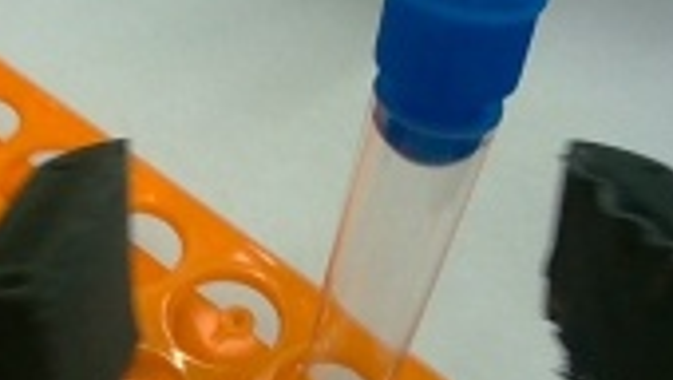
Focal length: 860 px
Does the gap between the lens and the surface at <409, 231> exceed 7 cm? Yes.
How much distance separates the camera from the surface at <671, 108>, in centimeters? 29
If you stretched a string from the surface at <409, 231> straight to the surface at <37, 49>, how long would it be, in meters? 0.19
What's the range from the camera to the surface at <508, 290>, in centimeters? 22
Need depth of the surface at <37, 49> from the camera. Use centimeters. 26
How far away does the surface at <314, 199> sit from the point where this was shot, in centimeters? 23
